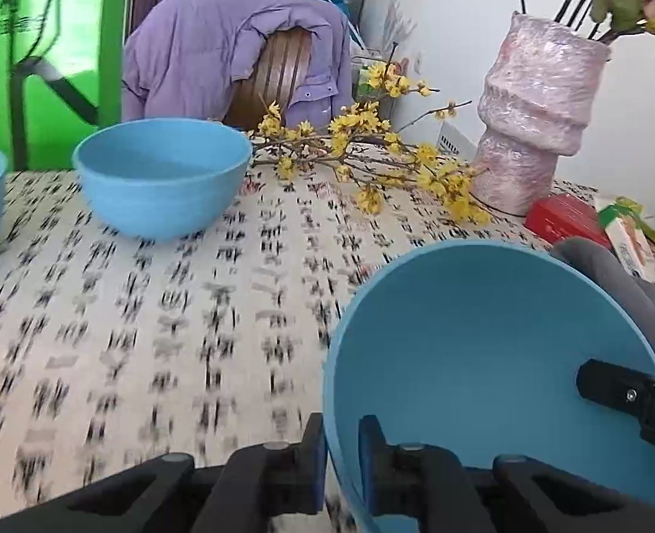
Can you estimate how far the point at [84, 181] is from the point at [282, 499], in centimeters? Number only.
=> 29.7
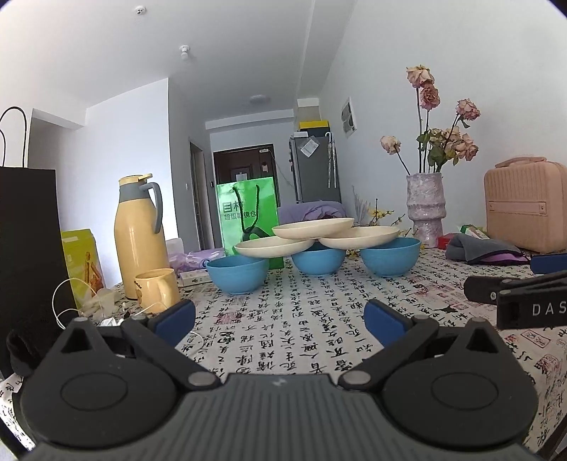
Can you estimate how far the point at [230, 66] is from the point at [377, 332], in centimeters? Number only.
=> 333.3
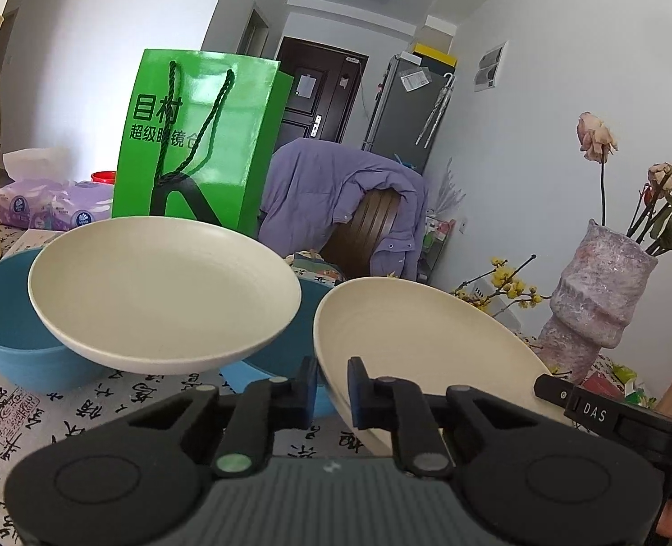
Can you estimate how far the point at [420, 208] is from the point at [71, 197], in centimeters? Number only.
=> 88.4
